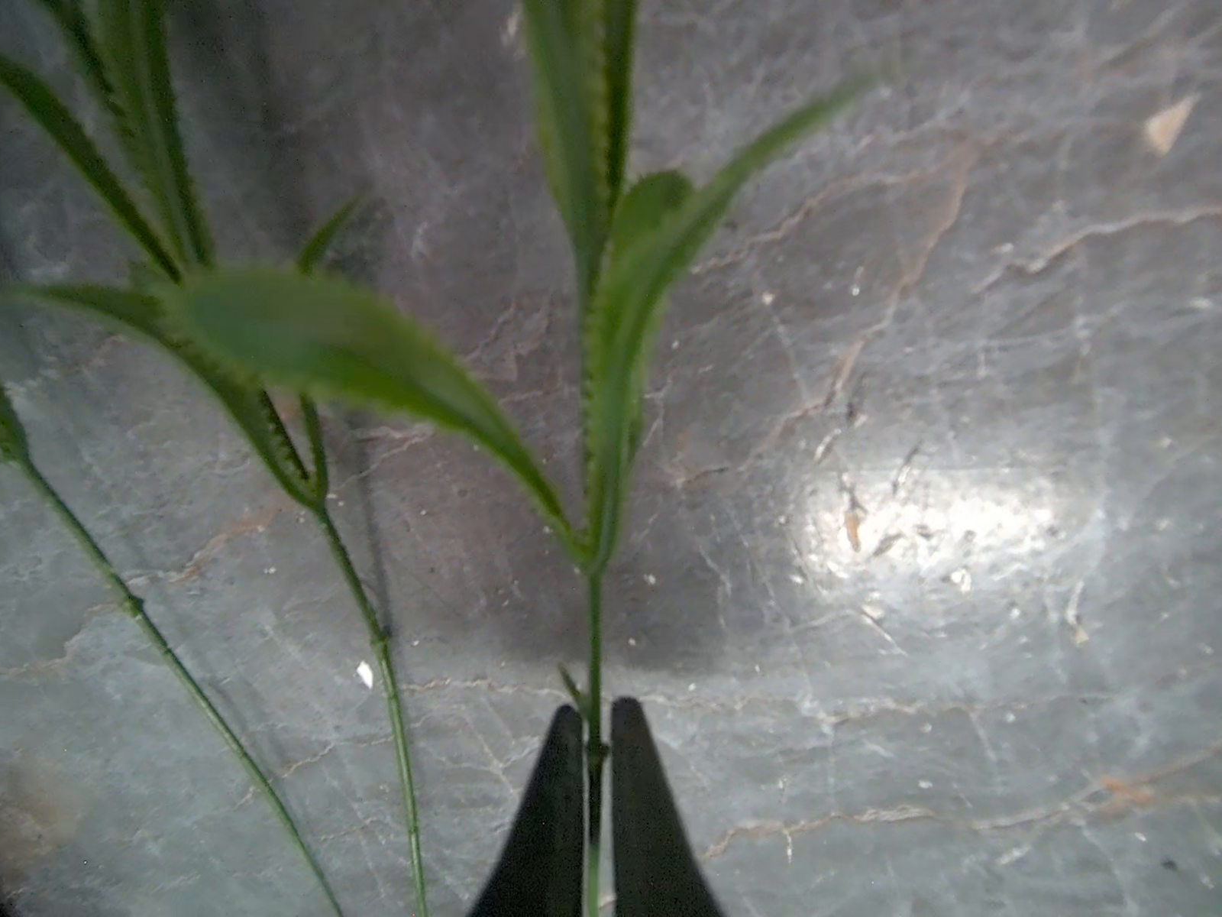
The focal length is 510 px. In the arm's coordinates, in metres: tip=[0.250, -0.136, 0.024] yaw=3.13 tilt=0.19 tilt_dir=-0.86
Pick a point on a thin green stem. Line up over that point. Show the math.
Thin green stem: pixel (595, 636)
Where the gripper would land: (602, 678)
Error right in the image ≈ -0.001 m
Error up in the image ≈ 0.009 m
Image right, in the arm's axes = (cos(yaw), sin(yaw)) = (cos(3.13), sin(3.13)) = (-1.000, 0.012)
Image up, in the arm's axes = (-sin(yaw), cos(yaw)) = (-0.012, -1.000)
Move = error right × image right + error up × image up = -0.001 × (-1.000, 0.012) + 0.009 × (-0.012, -1.000) = (0.001, -0.009) m
New position = tip + move = (0.250, -0.136) + (0.001, -0.009) = (0.251, -0.145) m
Distance to move = √(0.001² + (-0.009)²) = 0.009 m
Already lined up (within 0.02 m)? 0.009 < 0.02, so yes
